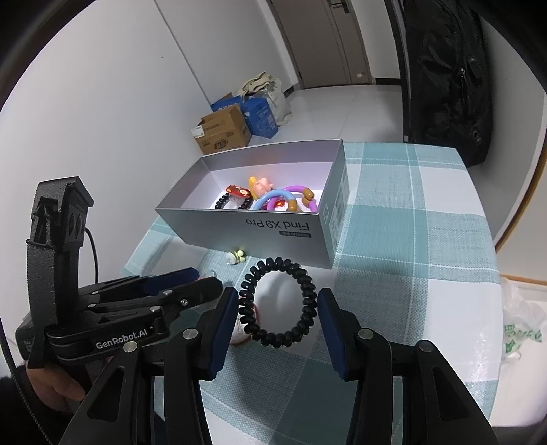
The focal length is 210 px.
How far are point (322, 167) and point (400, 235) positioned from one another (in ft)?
0.324

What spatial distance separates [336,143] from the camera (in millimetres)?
172

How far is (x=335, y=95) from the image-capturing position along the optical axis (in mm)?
1626

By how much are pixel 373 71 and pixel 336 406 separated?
254.4 cm

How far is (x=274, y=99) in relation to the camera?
1.253 meters

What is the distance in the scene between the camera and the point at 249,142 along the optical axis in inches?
43.40

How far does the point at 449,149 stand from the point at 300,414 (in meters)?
0.336

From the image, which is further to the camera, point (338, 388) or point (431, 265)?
point (431, 265)

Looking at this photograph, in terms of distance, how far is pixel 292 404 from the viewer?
0.106 m

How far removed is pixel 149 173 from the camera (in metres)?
0.889

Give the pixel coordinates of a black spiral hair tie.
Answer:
(277,303)

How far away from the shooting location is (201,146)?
1051 mm

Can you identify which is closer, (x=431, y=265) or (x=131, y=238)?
(x=431, y=265)

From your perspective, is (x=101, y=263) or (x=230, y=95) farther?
(x=230, y=95)

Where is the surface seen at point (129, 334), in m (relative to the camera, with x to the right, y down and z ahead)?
(-0.080, 0.052, 0.082)

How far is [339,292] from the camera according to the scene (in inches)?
5.86

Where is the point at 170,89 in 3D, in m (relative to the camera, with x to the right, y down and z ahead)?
(-0.602, -0.822, 0.841)

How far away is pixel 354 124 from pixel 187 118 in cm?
103.0
